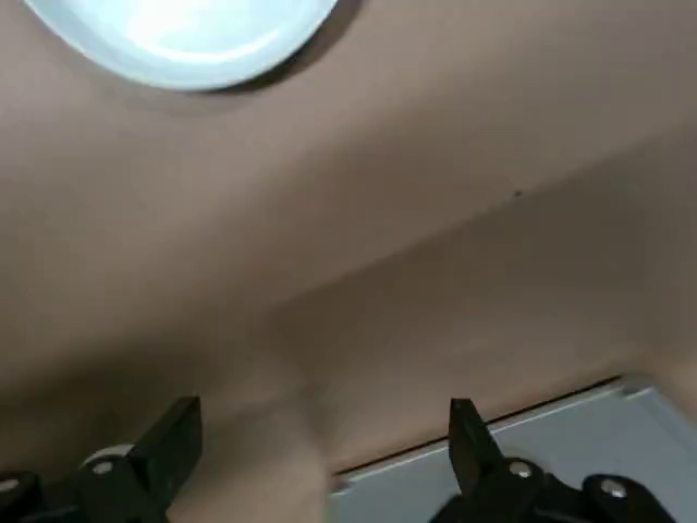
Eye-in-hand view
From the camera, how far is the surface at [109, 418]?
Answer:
33.3 centimeters
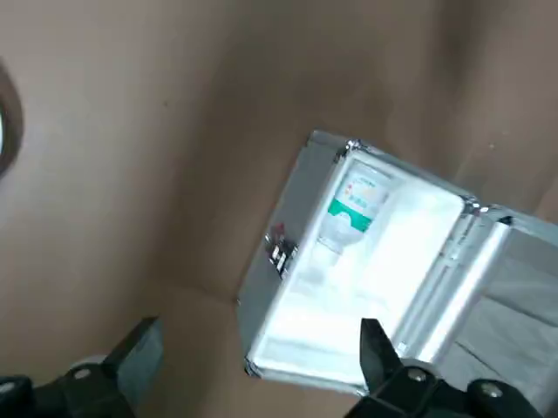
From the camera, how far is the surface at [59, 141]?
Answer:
34.0 centimeters
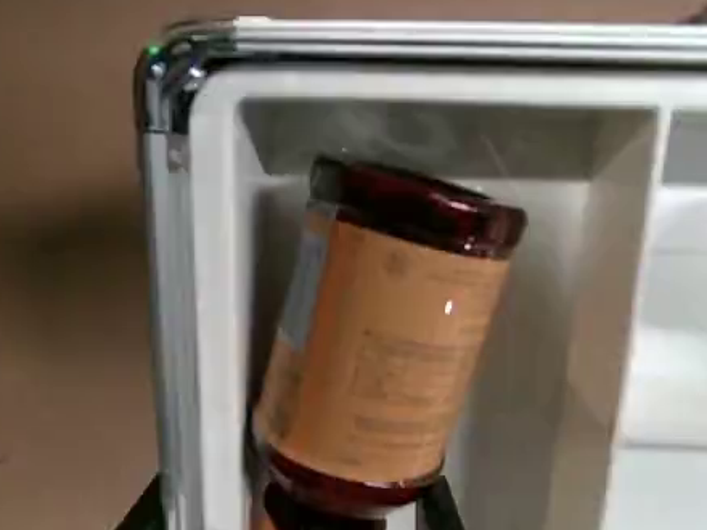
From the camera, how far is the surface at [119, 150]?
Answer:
23.3 centimeters
